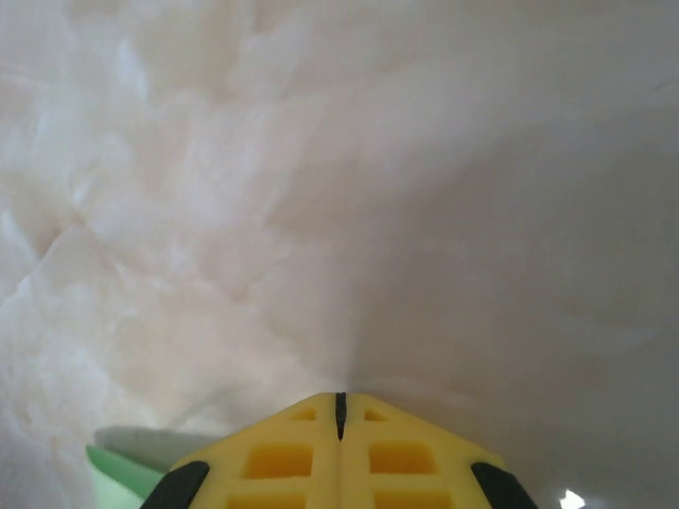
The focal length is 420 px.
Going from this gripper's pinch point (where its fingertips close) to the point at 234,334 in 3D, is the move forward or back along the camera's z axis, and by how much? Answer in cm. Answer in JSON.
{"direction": "forward", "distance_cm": 1.7}

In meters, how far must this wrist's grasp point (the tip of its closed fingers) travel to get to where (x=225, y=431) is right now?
0.044

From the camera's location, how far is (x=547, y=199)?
7.2cm

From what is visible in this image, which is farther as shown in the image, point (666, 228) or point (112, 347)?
point (112, 347)

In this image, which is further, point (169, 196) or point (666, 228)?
point (169, 196)

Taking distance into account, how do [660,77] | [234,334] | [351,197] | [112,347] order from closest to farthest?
[660,77] < [351,197] < [234,334] < [112,347]

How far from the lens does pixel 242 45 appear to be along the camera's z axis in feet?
0.312

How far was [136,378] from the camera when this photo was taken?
133 millimetres

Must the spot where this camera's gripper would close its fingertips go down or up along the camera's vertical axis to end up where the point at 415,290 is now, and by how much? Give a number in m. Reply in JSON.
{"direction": "up", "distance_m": 0.029}

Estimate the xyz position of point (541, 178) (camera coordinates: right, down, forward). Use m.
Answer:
(0.035, -0.014, 0.072)

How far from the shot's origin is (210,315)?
11.4cm

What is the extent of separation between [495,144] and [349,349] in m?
0.053

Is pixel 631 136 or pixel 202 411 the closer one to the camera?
pixel 631 136

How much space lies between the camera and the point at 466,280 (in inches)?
3.19

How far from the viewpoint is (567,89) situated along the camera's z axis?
2.69 inches

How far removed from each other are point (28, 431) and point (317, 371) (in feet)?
0.497

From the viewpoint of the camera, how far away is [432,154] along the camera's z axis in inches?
3.15

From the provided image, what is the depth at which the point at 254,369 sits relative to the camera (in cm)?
11.0

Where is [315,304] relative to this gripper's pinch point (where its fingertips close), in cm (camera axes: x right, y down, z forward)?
(-0.6, -2.5, 0.4)

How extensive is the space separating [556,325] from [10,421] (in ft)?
0.712

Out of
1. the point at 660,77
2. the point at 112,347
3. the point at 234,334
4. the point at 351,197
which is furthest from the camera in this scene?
the point at 112,347

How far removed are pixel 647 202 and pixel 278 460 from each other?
0.075 metres

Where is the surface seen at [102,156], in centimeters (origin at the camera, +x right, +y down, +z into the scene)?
(-7.1, -3.1, 12.3)

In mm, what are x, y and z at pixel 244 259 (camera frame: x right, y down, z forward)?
(-24, 0, 105)

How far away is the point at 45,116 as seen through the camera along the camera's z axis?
0.436ft

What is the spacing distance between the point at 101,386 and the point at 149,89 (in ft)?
0.329

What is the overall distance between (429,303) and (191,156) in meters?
0.070
